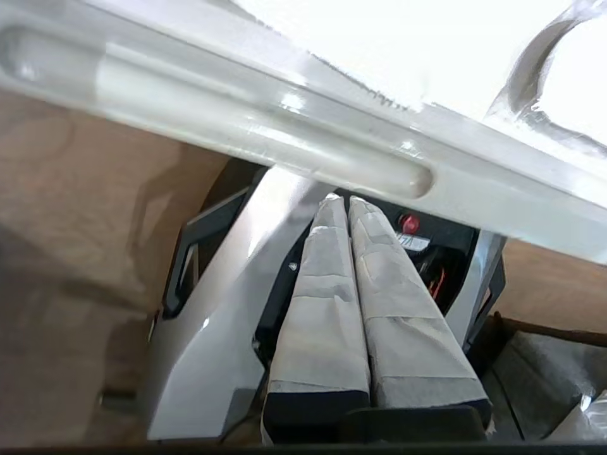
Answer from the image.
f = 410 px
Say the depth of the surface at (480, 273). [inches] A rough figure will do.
26 inches, roughly.
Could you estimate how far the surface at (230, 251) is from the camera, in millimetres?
Around 539 millimetres.
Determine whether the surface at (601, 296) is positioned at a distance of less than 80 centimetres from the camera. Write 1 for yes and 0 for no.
0
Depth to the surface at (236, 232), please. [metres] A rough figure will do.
0.53 metres, roughly.
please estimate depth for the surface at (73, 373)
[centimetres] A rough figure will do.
Maybe 85 centimetres.
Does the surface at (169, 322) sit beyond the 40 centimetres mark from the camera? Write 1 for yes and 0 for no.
1
